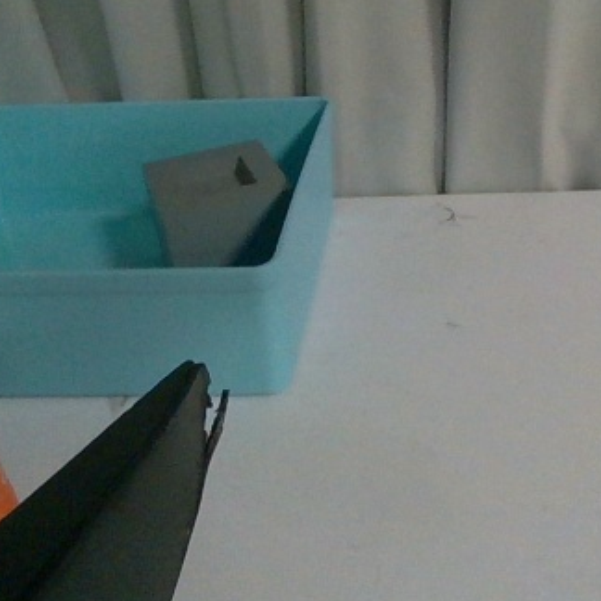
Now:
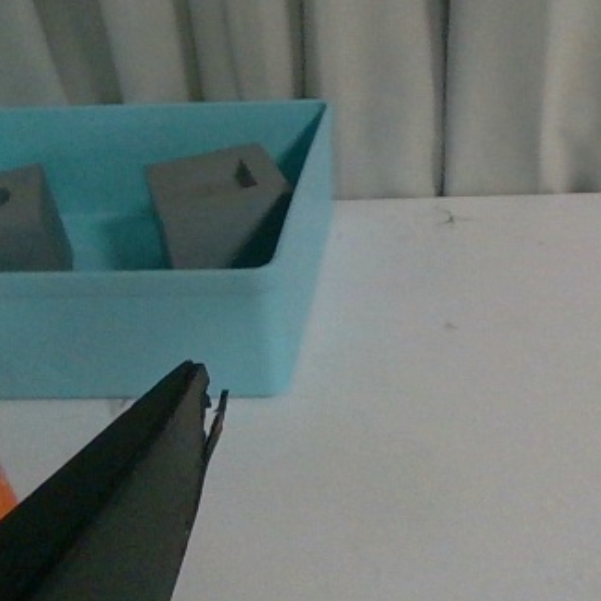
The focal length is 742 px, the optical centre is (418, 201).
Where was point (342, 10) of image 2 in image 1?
[342, 7]
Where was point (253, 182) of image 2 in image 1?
[252, 180]
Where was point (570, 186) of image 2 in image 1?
[572, 183]
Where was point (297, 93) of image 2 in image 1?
[298, 91]
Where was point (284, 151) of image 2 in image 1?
[284, 148]
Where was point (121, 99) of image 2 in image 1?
[120, 96]
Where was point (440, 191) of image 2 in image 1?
[441, 189]
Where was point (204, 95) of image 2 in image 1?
[204, 92]
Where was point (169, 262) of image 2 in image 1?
[169, 260]
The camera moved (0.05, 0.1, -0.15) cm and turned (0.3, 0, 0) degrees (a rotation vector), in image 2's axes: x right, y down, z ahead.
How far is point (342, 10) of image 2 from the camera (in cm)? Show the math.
Match in image 1: (342, 7)
Lens distortion: small
Corrected for the turn = (342, 7) rotated by (-0.3, 0, 0) degrees = (342, 11)
Parallax in y = 11 − 10 = 1 px, too small to triangulate
Depth ≈ 56.1 cm
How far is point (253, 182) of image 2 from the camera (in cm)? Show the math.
Match in image 1: (252, 180)
Lens distortion: small
Corrected for the turn = (252, 180) rotated by (-0.3, 0, 0) degrees = (252, 184)
Parallax in y = 184 − 182 = 2 px, too small to triangulate
Depth ≈ 52.0 cm
